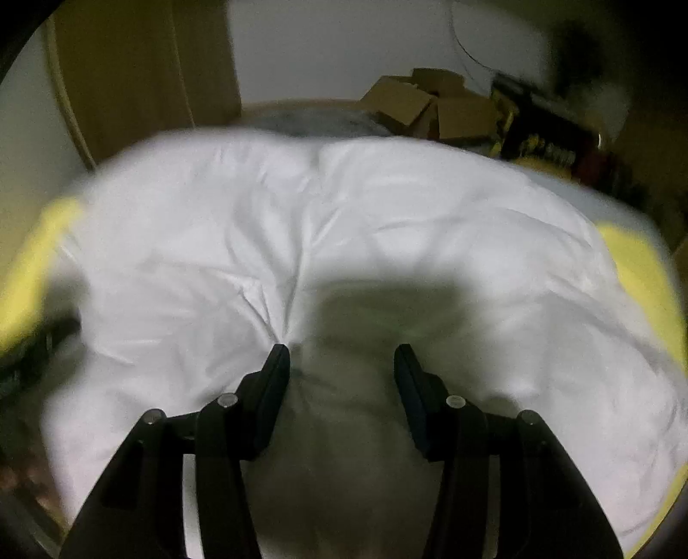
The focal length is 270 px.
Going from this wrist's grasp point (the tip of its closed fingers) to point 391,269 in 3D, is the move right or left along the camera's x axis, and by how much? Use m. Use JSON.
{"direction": "right", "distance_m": 0.027}

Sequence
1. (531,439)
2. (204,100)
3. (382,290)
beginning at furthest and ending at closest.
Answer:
(204,100) > (382,290) > (531,439)

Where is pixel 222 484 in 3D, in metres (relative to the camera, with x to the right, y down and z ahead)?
(-0.026, 0.043, 0.041)

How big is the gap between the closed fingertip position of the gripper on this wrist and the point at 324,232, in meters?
0.080

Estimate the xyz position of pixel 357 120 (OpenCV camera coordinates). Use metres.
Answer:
(0.092, -0.965, 1.328)

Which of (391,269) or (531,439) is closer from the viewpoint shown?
(531,439)

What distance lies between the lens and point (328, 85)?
124.9 centimetres

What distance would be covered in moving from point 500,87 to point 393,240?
159.7cm

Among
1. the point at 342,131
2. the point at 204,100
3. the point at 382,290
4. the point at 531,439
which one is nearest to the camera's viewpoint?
the point at 531,439

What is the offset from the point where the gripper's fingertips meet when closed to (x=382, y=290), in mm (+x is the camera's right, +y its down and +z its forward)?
(20, -34, 14)

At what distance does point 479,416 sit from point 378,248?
0.113 m

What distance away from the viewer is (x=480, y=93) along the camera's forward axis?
110.5cm

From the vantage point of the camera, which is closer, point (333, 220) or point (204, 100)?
point (333, 220)

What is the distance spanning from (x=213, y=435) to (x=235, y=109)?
169.3cm

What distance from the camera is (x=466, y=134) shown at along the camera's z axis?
1002 mm

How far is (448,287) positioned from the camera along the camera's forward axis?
144 mm

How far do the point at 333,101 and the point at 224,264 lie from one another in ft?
5.346

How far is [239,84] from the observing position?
46.62 inches

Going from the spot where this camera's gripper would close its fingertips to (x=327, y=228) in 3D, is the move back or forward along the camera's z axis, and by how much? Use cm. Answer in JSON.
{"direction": "forward", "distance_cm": 3.7}

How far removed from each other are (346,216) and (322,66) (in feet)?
5.126

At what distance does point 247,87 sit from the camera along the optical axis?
125.8cm

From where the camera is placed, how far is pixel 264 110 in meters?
1.400

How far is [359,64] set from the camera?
1110 millimetres

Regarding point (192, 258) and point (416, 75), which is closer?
point (192, 258)

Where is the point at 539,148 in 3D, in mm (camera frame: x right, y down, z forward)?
(1020, -714, 949)

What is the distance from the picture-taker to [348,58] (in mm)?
1081

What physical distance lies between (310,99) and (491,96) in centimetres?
109.7
